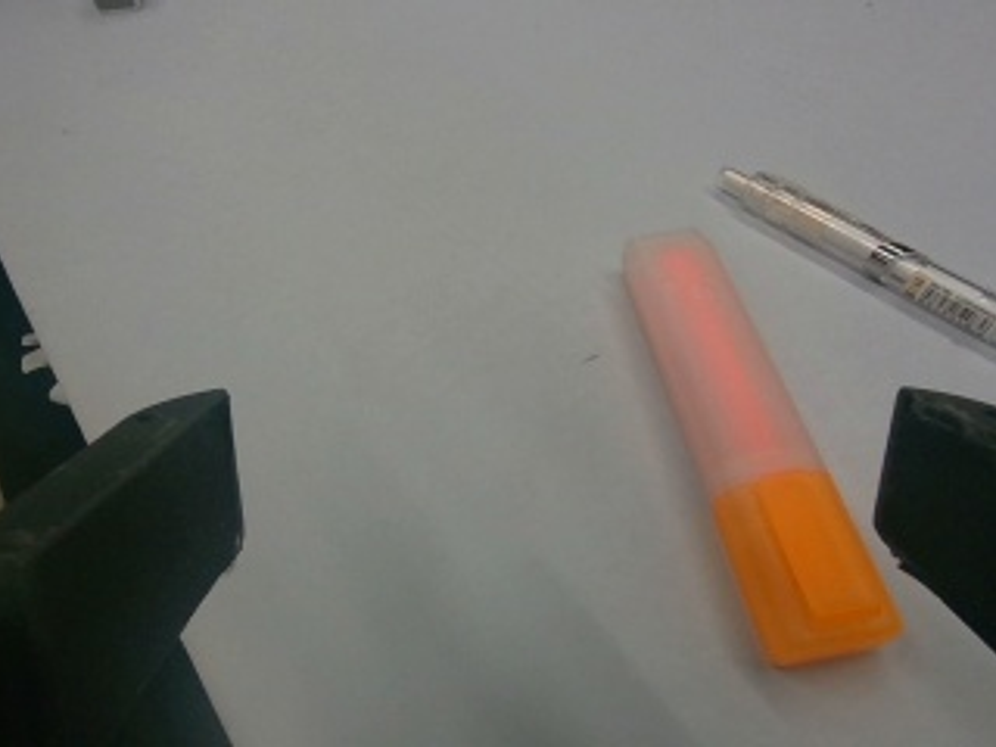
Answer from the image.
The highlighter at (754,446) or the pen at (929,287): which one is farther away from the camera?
The pen is the farther one.
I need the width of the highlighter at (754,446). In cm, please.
Maybe 2.7 cm.
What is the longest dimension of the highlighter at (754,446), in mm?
I'd say 114 mm.
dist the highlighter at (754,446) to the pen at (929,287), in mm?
It's about 81 mm.
